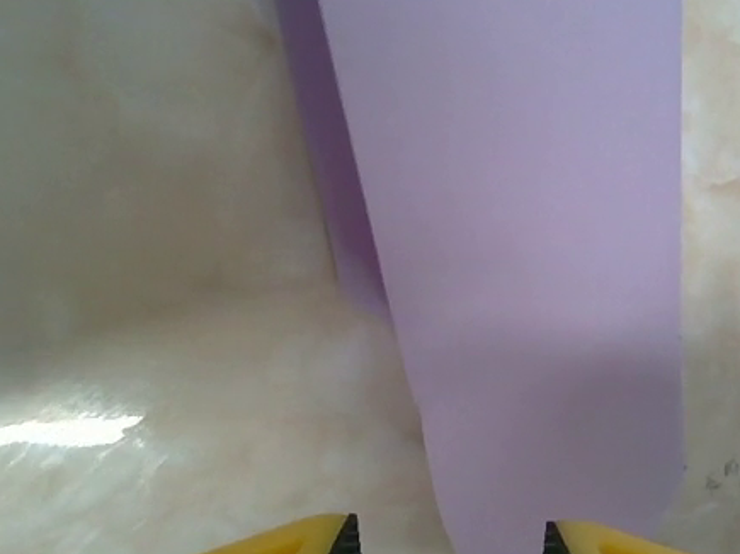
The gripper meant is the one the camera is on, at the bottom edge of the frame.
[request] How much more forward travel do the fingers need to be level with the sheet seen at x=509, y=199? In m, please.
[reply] 0.081 metres
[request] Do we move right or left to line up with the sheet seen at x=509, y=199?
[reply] right
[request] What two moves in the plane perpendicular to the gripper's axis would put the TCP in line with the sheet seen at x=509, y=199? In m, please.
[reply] right by 0.013 metres, then up by 0.026 metres
